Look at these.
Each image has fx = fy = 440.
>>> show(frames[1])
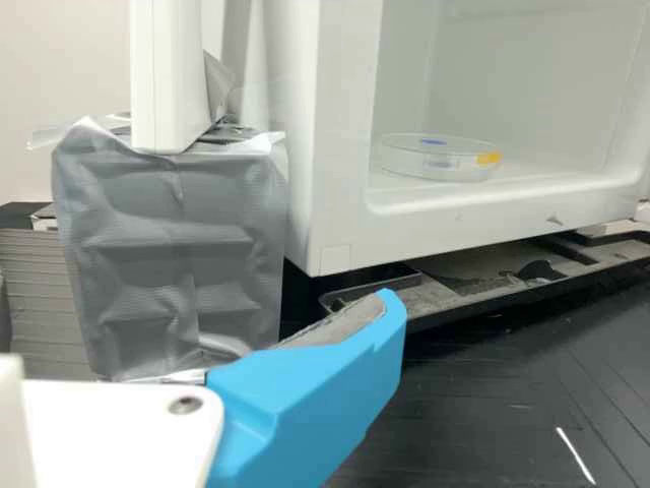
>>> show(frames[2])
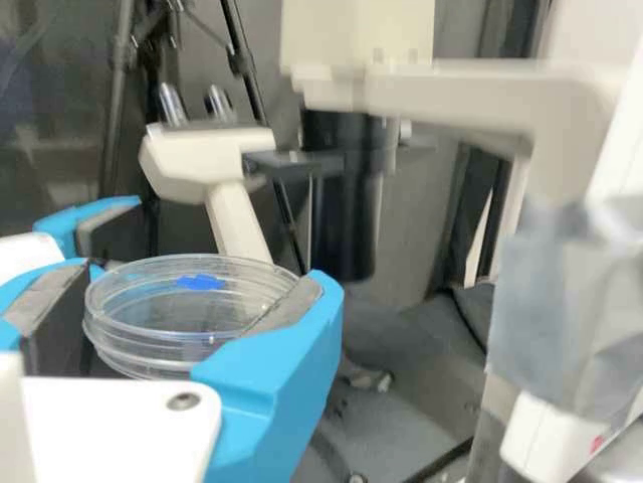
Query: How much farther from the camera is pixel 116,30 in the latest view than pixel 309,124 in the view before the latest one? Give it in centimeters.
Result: 33.1
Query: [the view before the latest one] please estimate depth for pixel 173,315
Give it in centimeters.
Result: 20.3
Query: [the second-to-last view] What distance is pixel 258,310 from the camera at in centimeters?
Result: 21.0
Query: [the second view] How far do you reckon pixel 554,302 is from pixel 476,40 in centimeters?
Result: 83.0
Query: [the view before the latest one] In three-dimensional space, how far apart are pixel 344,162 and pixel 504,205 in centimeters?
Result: 12.7
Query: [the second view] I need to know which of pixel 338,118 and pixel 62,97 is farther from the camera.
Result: pixel 62,97
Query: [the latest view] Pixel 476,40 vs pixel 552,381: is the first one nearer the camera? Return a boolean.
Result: false
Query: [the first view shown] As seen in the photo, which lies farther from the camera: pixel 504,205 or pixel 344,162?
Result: pixel 504,205
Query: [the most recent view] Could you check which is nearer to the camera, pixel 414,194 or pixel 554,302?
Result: pixel 554,302
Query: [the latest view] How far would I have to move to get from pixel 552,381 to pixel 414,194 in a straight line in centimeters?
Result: 95.2
